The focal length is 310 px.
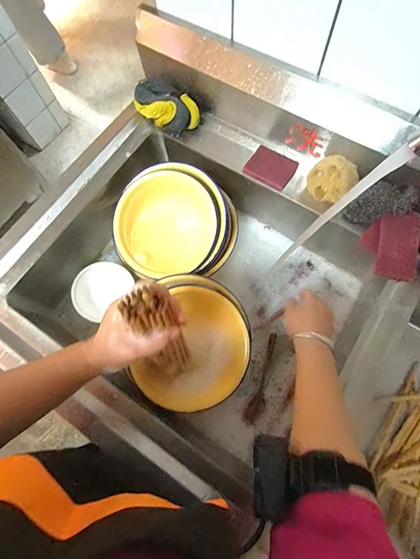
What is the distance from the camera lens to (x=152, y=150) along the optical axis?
60.4cm

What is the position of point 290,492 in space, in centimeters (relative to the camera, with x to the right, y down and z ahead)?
(7.5, 20.0, 29.5)

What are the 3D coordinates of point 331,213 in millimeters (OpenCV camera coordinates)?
(145, -80, 370)

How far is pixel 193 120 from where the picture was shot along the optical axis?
0.568 meters

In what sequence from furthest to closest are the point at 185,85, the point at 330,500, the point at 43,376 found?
the point at 185,85
the point at 43,376
the point at 330,500

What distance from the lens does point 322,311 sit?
0.463 m

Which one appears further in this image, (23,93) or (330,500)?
(23,93)

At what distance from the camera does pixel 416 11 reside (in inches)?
14.05

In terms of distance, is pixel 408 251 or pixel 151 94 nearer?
pixel 408 251

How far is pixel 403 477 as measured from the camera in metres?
0.544

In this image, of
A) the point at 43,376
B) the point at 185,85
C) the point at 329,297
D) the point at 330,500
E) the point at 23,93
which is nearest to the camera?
the point at 330,500

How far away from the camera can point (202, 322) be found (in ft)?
1.851

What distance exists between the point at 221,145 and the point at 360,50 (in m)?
0.256

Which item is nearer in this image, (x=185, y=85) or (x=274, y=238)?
(x=185, y=85)

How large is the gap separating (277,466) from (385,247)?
0.360m

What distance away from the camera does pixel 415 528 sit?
53.1cm

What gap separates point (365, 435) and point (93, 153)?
0.746 metres

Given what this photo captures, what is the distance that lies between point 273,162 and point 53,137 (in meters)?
1.431

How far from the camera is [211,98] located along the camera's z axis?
1.885 feet

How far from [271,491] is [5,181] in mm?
1883

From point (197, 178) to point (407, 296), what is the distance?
39.5cm

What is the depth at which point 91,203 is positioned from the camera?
583 mm

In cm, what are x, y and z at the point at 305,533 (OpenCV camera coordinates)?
(7.8, 20.6, 25.6)
